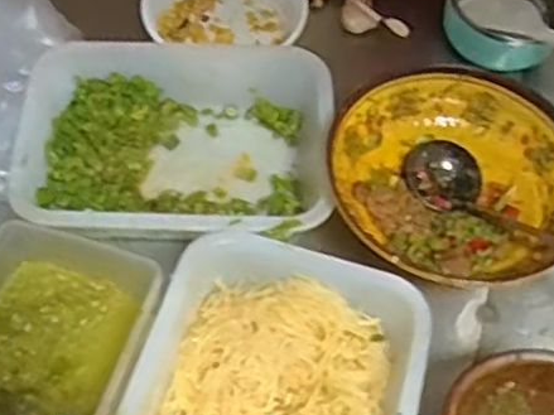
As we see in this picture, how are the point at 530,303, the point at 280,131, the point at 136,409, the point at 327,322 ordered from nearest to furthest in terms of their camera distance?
the point at 136,409 → the point at 327,322 → the point at 530,303 → the point at 280,131

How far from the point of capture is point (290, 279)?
0.697 meters

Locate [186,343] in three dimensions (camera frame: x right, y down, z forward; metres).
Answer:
(-0.072, 0.108, 0.661)

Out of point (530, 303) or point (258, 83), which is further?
point (258, 83)

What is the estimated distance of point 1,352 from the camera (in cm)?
67.5

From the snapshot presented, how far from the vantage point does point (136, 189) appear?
0.777m

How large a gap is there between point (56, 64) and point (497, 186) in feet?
1.435

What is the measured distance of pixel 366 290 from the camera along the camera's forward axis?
693 millimetres

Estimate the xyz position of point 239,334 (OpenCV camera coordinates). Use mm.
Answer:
(-30, 101, 663)

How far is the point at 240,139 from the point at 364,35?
19.1cm

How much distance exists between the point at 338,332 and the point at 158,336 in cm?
15.0

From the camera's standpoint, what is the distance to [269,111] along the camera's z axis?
2.763 ft

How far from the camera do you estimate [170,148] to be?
32.66 inches

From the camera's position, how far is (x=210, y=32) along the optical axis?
0.910 m

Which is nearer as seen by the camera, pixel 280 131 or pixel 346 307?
pixel 346 307

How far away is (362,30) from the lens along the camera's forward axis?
3.006 ft

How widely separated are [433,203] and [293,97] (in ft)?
0.577

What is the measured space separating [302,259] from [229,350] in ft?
0.326

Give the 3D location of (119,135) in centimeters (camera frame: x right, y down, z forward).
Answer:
(-15.3, -7.0, 79.6)

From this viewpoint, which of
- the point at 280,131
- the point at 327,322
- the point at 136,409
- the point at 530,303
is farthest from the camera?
the point at 280,131

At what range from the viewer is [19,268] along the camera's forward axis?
0.713 m

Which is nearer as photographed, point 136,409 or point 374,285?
point 136,409

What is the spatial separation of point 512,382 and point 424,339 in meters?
0.074
